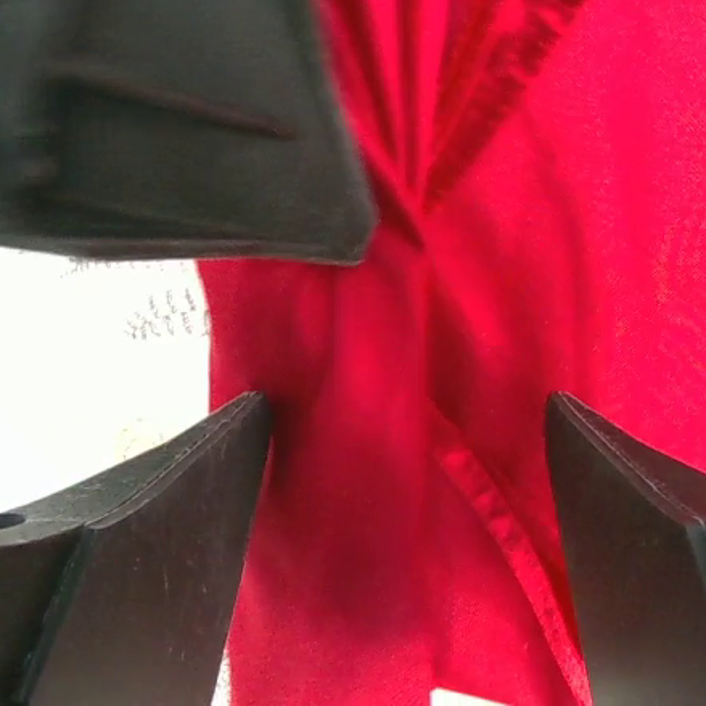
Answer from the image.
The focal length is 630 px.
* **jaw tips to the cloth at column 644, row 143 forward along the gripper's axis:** 4.3cm
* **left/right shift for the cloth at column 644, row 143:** 5.4cm right
